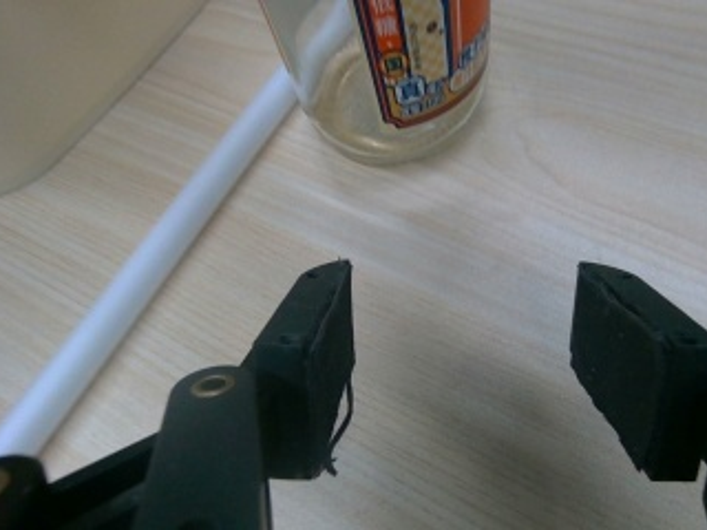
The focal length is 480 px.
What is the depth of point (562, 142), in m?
0.158
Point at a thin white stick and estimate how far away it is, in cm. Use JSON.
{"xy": [29, 425], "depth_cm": 12.9}
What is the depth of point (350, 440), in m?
0.123
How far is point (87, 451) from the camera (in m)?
0.129
